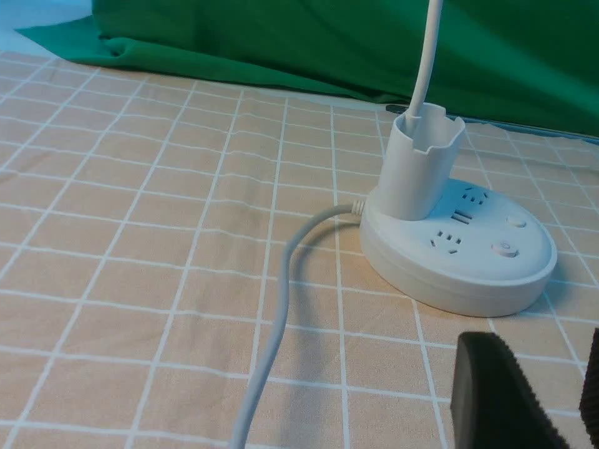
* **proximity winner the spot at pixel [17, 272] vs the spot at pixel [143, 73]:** The spot at pixel [17, 272]
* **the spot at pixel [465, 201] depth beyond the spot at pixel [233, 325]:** 83 millimeters
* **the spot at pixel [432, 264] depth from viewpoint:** 353 millimeters
